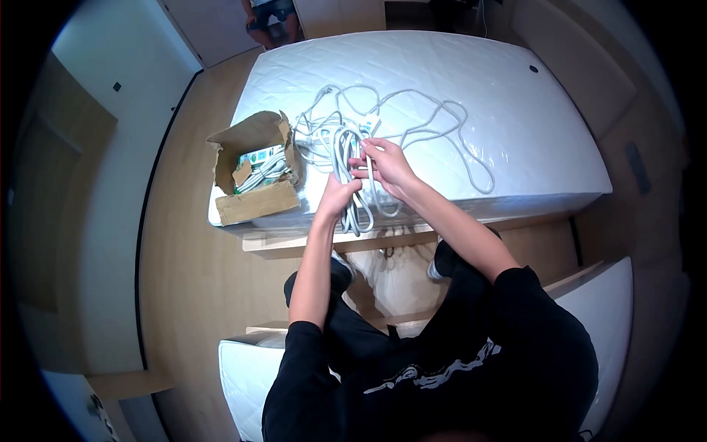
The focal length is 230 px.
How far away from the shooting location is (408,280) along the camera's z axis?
1.034 meters

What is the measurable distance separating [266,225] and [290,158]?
0.259 meters

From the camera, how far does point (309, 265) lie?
39.9 cm

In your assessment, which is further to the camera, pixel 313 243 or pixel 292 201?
pixel 292 201

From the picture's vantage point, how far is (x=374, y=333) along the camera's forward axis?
0.502 meters

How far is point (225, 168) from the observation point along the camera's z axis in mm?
743

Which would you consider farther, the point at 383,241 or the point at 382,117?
the point at 383,241

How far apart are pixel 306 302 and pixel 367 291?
0.711 m

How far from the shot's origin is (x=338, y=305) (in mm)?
483

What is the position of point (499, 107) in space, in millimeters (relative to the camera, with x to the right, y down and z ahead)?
(611, -466, 706)

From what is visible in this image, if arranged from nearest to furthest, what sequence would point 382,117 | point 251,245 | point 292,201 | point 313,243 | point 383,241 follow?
point 313,243
point 292,201
point 382,117
point 251,245
point 383,241

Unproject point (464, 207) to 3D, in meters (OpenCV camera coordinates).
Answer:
(0.352, -0.039, 0.646)

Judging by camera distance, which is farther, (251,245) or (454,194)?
(251,245)

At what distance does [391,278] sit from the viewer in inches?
41.57

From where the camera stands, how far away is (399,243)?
109.8 cm

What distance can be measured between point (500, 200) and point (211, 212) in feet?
3.416

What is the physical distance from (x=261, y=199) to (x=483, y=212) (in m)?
0.679

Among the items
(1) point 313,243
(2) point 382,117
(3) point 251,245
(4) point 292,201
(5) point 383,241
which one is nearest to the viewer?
(1) point 313,243

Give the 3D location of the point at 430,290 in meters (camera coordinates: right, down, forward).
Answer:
(0.371, 0.331, 0.985)

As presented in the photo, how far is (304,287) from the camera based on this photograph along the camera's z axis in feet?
1.273

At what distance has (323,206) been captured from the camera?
1.332 ft

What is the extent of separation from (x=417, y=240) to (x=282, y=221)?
659mm

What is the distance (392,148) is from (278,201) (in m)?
0.372
